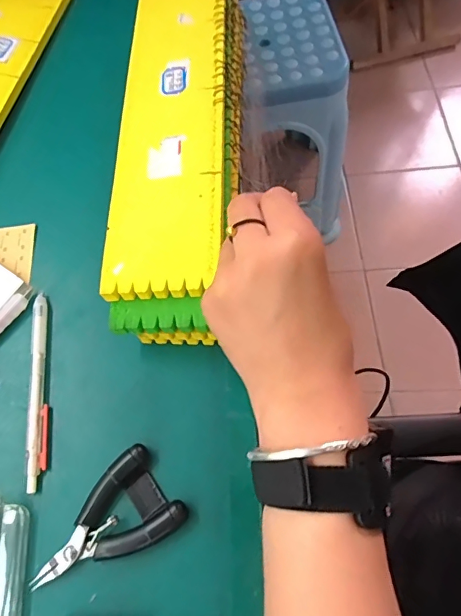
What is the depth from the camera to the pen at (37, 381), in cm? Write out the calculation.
Opposite edges: (42, 293), (31, 494)
Real span parallel to the image plane ≈ 14.3 cm
Span in pixels = √((42 - 31)² + (494 - 293)²) = 201 px
Focal length ≈ 460 px
Distance from the camera = focal length × real span / span in pixels = 460 × 14.3 / 201 = 32.7 cm
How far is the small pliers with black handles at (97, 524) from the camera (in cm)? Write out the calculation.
Opposite edges: (28, 588), (164, 495)
Real span parallel to the image plane ≈ 9.9 cm
Span in pixels = √((164 - 28)² + (588 - 495)²) = 165 px
Distance from the camera = focal length × real span / span in pixels = 460 × 9.9 / 165 = 27.6 cm
